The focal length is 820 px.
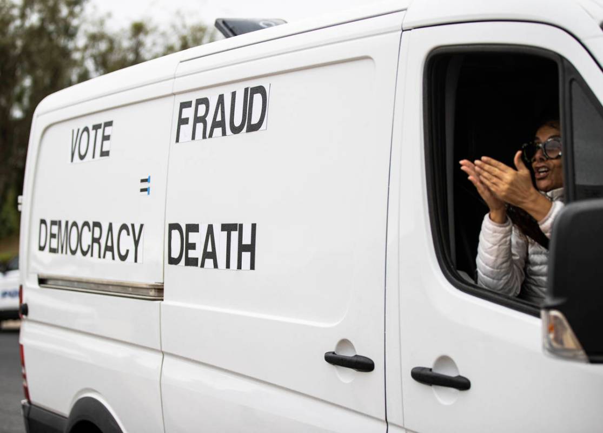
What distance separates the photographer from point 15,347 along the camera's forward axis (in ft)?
39.8

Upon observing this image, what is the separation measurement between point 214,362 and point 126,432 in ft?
2.64

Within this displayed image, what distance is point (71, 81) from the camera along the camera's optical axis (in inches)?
1116

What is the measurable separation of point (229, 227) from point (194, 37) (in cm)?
2577

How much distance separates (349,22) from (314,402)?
1.27 metres

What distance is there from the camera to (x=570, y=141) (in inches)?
82.9

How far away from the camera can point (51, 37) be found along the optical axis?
1093 inches

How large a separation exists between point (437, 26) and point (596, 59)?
529mm

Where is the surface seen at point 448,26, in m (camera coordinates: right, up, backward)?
(0.43, 0.55, -2.40)

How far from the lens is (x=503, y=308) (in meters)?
2.19

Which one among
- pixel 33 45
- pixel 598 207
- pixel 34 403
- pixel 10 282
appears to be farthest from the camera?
pixel 33 45

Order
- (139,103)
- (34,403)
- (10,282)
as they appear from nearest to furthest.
(139,103), (34,403), (10,282)

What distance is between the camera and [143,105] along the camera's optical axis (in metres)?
3.71

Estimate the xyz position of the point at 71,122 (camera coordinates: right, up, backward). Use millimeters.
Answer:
(-1217, 499, -4332)

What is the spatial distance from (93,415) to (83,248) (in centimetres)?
81

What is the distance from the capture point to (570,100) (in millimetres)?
2105

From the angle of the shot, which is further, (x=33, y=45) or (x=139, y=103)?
(x=33, y=45)

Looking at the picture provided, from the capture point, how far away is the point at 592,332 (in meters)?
1.63

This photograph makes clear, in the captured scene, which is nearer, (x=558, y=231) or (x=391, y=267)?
(x=558, y=231)

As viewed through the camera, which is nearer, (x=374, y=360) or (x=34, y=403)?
(x=374, y=360)

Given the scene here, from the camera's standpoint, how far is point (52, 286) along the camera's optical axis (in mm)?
4312

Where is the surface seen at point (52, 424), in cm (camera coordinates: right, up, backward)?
(-128, -106, -420)

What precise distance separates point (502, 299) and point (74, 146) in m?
2.75
